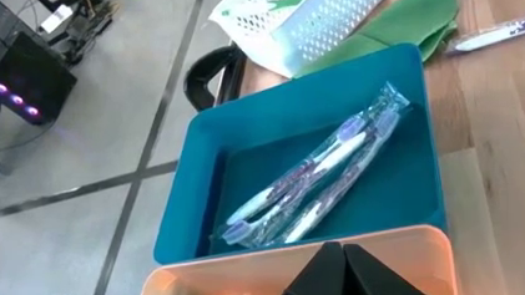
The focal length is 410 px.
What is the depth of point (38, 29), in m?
3.69
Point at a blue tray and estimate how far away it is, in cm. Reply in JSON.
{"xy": [253, 135], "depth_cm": 46.3}
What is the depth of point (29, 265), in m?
2.33
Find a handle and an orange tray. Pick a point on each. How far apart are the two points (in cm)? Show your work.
Handle: at (225, 59), depth ≈ 57.4 cm
Orange tray: at (192, 290), depth ≈ 37.6 cm
Difference across the image ≈ 28.5 cm
Depth difference = 57.4 - 37.6 = 19.8 cm
Distance = √(difference across the image² + depth difference²) = √(28.5² + 19.8²) = 34.7 cm
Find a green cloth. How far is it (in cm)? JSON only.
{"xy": [417, 21], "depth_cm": 45.2}
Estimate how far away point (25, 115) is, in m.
3.18
